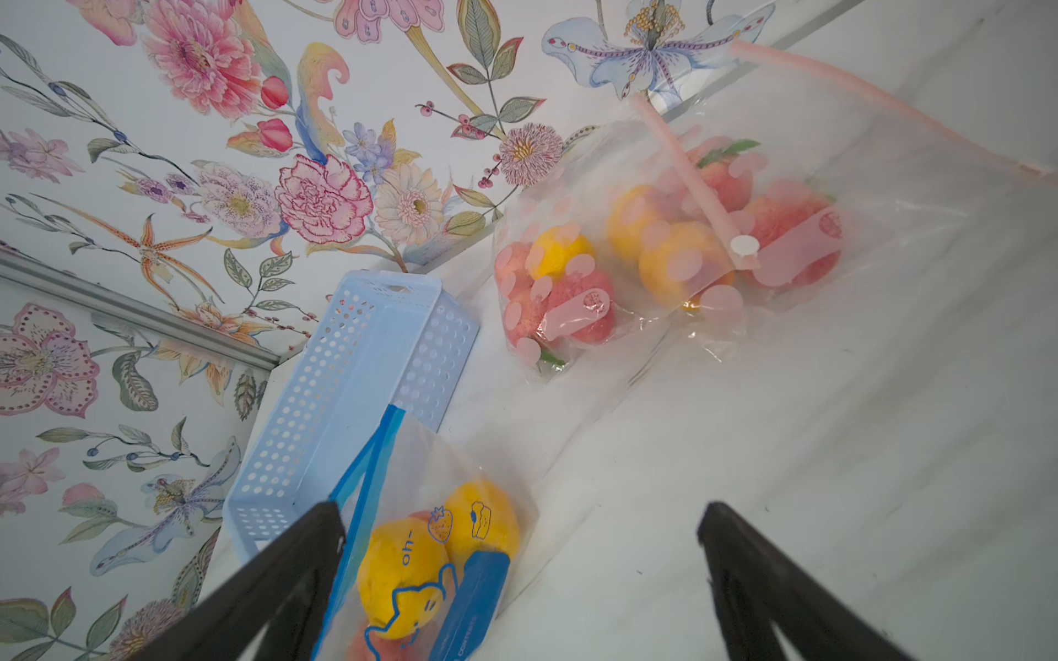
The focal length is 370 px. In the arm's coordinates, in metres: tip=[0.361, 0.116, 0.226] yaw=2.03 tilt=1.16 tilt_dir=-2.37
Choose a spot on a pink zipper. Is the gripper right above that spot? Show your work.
Pink zipper: at (698, 184)
Going straight down, the gripper lands at: (706, 565)
Offset right in the image ≈ 0.068 m, after correcting for the viewing angle (in raw pixels, the point is left of the landing spot)
Offset up in the image ≈ 0.226 m
Image right, in the arm's axes = (cos(yaw), sin(yaw)) = (cos(2.03), sin(2.03)) = (-0.443, 0.896)
Image up, in the arm's axes = (-sin(yaw), cos(yaw)) = (-0.896, -0.443)
Move = offset right × image right + offset up × image up = 0.068 × (-0.443, 0.896) + 0.226 × (-0.896, -0.443) = (-0.233, -0.039) m
New position = tip + move = (0.361, 0.116) + (-0.233, -0.039) = (0.128, 0.077) m
Length of the move = √((-0.233)² + (-0.039)²) = 0.236 m
Lined up (within 0.02 m)? 0.236 ≥ 0.02, so no
